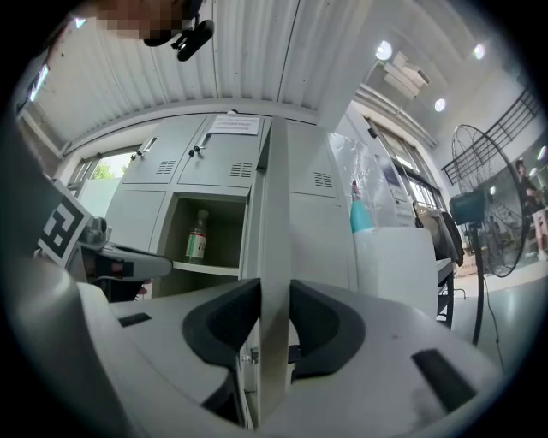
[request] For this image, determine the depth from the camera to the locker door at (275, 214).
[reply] ~109 millimetres
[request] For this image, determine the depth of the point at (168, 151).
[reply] ~399 millimetres
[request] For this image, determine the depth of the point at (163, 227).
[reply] ~308 millimetres
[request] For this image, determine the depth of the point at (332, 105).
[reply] ~1029 millimetres
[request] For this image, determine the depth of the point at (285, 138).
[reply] ~138 millimetres
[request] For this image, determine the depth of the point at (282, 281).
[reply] ~97 millimetres
